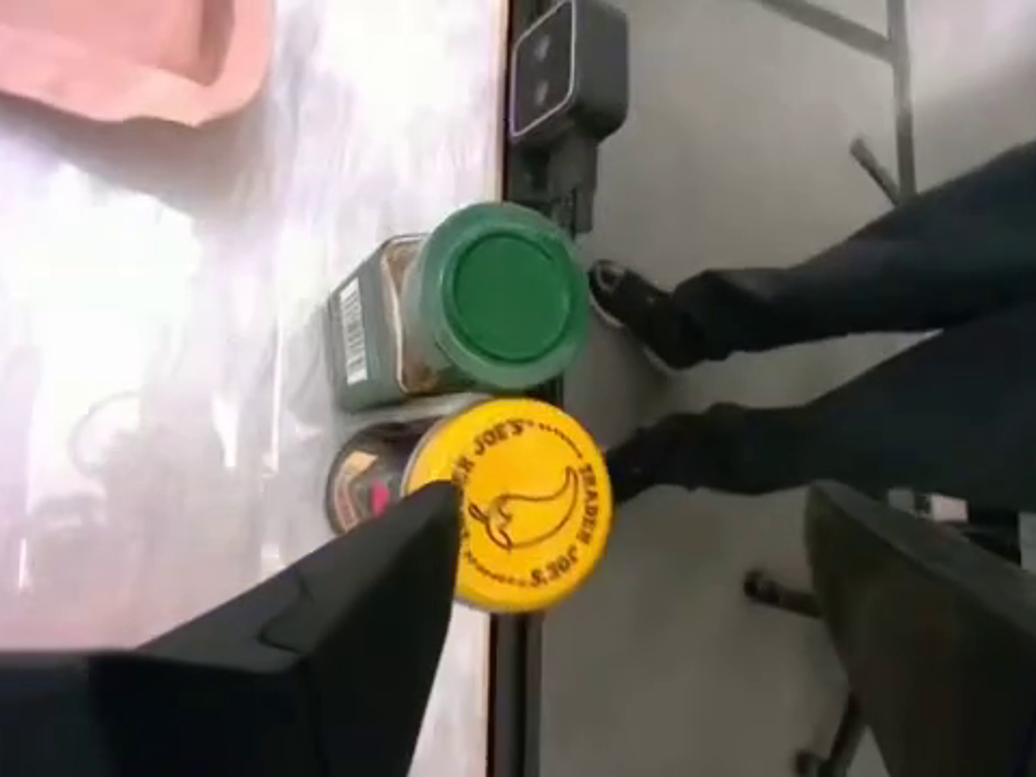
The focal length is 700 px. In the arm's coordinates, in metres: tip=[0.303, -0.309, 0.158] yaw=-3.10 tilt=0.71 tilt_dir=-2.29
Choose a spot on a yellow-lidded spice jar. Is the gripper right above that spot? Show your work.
Yellow-lidded spice jar: pixel (510, 503)
Spot straight below the gripper: (522, 512)
Offset right in the image ~ -0.002 m
Offset up in the image ~ 0.001 m
Image right, in the arm's axes = (cos(yaw), sin(yaw)) = (cos(-3.10), sin(-3.10)) = (-0.999, -0.042)
Image up, in the arm's axes = (-sin(yaw), cos(yaw)) = (0.042, -0.999)
Move = offset right * image right + offset up * image up = -0.002 * (-0.999, -0.042) + 0.001 * (0.042, -0.999) = (0.002, -0.001) m
New position = tip + move = (0.303, -0.309) + (0.002, -0.001) = (0.305, -0.310) m
Length of the move = sqrt(0.002**2 + (-0.001)**2) = 0.002 m
Lined up (within 0.02 m)? 0.002 < 0.02, so yes
